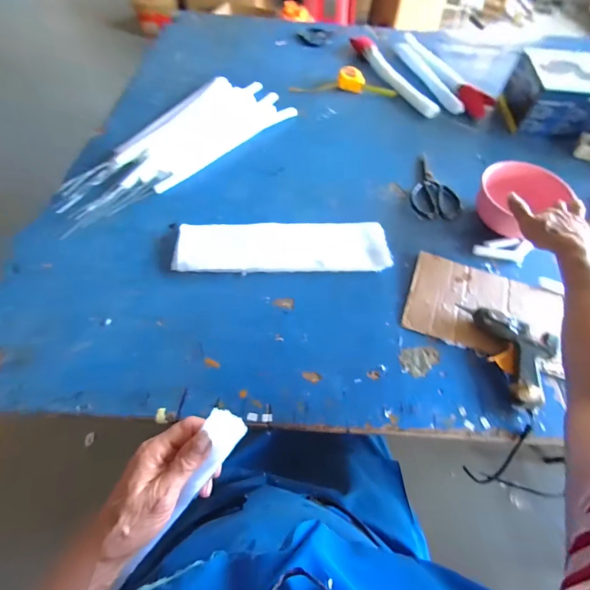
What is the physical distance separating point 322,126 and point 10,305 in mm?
679

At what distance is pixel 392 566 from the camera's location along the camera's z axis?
242 mm

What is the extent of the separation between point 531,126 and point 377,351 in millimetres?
668

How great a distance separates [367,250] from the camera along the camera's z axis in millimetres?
521

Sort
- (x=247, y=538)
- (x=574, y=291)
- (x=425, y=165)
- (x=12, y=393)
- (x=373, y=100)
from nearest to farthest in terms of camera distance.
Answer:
(x=247, y=538) → (x=574, y=291) → (x=12, y=393) → (x=425, y=165) → (x=373, y=100)

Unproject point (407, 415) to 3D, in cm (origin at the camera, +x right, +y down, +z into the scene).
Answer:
(14.5, 15.5, 41.2)

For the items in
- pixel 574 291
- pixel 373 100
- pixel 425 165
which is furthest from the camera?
pixel 373 100

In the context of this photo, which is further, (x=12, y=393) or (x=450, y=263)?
(x=450, y=263)

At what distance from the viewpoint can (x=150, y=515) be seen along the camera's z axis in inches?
9.79

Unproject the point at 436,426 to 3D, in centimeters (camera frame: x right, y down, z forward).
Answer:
(18.1, 16.8, 40.8)

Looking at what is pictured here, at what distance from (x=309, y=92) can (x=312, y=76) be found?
8.5cm

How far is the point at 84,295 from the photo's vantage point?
1.660 ft

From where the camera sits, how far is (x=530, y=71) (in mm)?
666

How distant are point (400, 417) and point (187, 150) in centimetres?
62.1

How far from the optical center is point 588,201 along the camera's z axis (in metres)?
0.60

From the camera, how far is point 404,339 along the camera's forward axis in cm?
46.4

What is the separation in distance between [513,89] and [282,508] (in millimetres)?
965

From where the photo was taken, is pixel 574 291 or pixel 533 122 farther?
pixel 533 122

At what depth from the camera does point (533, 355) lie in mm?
421

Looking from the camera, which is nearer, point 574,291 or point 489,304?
point 574,291

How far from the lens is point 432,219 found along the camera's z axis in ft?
1.92

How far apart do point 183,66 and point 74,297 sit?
26.88 inches

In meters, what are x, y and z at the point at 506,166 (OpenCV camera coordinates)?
(0.374, -0.227, 0.541)
